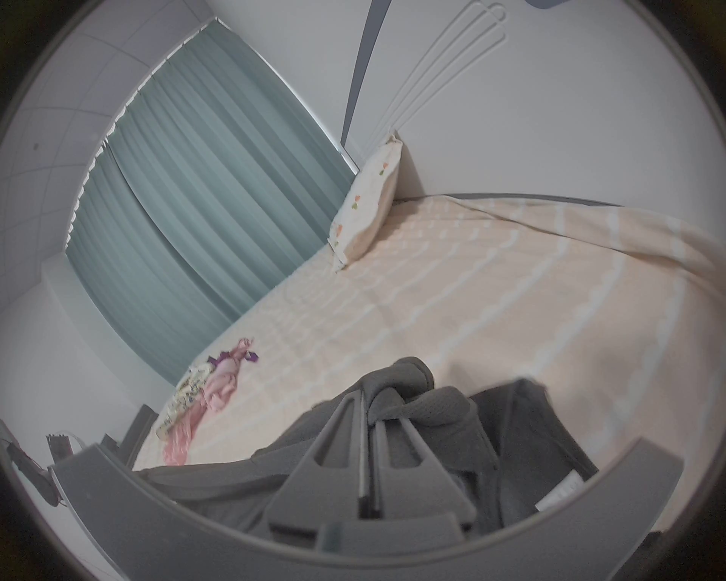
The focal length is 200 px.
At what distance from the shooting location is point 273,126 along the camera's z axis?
3.620 ft

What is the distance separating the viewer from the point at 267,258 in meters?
1.49

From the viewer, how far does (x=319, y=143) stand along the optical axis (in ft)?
4.07

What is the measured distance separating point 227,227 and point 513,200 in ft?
5.68

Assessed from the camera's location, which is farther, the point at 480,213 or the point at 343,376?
the point at 480,213

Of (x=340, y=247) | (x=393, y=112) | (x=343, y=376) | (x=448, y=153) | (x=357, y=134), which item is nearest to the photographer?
(x=343, y=376)

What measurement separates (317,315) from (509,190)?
0.47m

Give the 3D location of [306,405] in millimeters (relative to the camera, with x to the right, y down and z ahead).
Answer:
(-78, 160, 245)

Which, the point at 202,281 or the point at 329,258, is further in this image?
the point at 202,281

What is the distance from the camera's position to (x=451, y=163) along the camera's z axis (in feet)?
1.17

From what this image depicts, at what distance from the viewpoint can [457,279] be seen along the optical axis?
0.26 m

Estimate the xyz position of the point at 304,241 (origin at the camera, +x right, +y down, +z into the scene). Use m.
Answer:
(-0.465, -0.397, 1.515)

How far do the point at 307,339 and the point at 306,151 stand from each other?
145.7 cm

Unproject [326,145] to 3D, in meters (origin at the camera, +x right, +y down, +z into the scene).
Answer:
(-0.274, -1.098, 1.259)

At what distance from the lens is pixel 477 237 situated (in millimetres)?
301

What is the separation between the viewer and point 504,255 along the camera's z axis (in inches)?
9.26

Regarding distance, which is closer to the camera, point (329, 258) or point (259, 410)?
point (259, 410)

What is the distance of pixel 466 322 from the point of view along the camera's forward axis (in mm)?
201

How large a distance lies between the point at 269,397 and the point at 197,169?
177.0 cm

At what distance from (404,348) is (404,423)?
166 mm

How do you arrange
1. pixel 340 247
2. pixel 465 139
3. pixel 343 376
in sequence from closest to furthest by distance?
pixel 343 376, pixel 465 139, pixel 340 247

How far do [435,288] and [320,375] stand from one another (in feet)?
0.70

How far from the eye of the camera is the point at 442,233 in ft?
1.27
